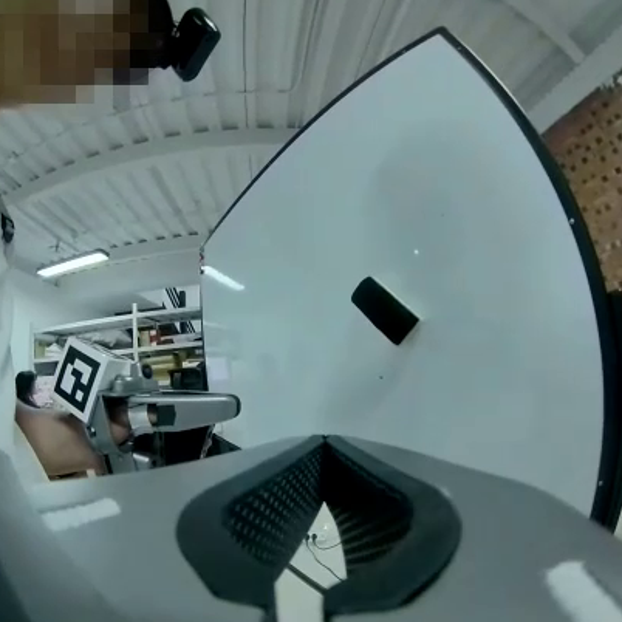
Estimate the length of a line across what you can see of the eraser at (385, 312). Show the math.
True span ≈ 12.6 cm
Edges: (356, 285), (409, 333)
Apparent span = √((409 − 356)² + (333 − 285)²) = 72 px
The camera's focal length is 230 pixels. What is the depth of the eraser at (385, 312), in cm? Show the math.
Depth = focal length × true span ÷ apparent span = 230 × 12.6 ÷ 72 = 40.2 cm
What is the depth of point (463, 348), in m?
0.30
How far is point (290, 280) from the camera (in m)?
0.55
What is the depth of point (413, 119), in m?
0.34
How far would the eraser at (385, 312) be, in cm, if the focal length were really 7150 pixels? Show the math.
Depth = focal length × true span ÷ apparent span = 7150 × 12.6 ÷ 72 = 1251.2 cm
